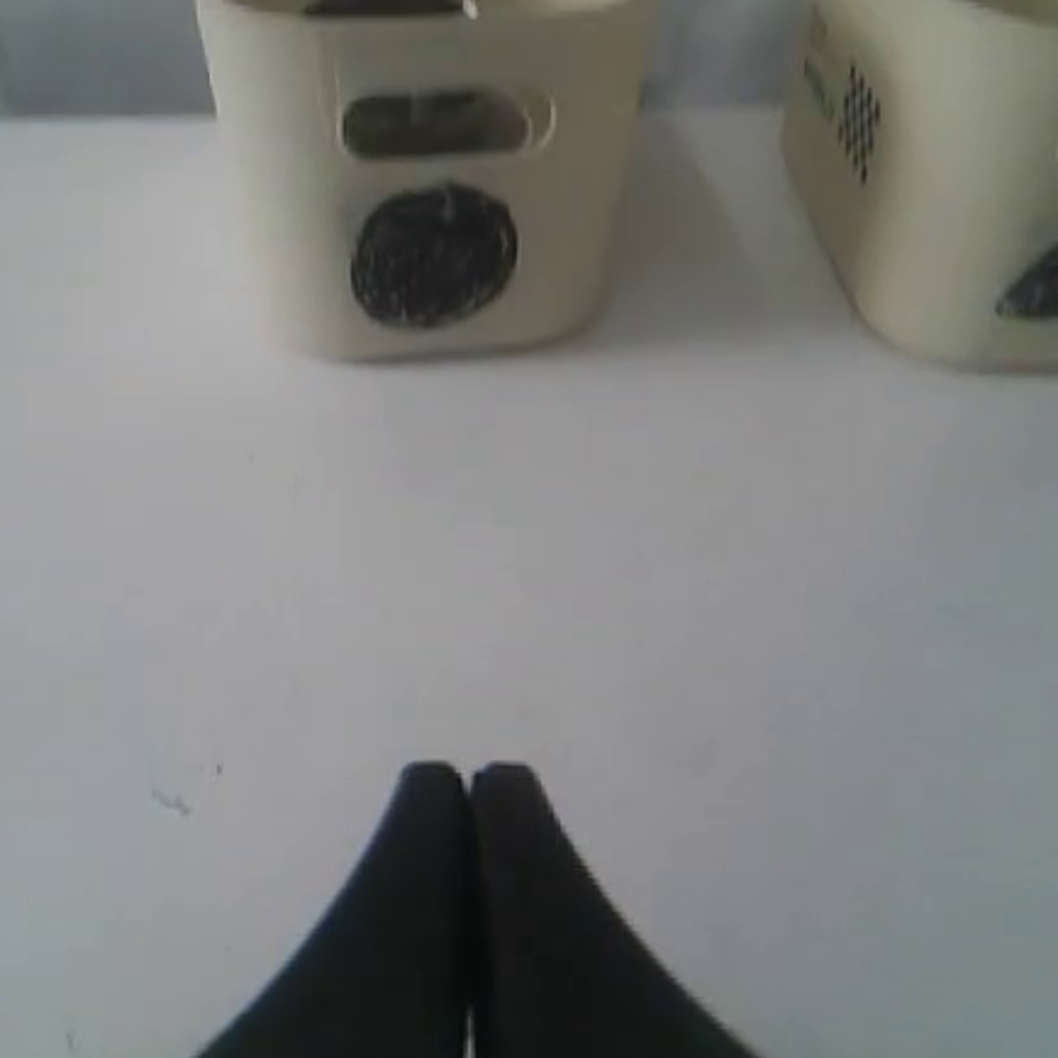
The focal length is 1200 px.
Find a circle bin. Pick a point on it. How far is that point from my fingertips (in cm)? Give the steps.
Where the fingertips would meet: pixel (468, 850), depth ≈ 12.0 cm
Circle bin: pixel (432, 152), depth ≈ 46.4 cm
Forward = object depth − fingertip depth = 46.4 − 12.0 = 34.4 cm
Right of the fingertips ≈ -0.9 cm
Down from the fingertips ≈ -17.8 cm
Total distance = √(forward² + right² + down²) = √(34.4² + (-0.9)² + (-17.8)²) = 38.7 cm
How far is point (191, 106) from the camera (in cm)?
74.0
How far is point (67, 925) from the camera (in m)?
0.32
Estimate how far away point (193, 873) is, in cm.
33.6
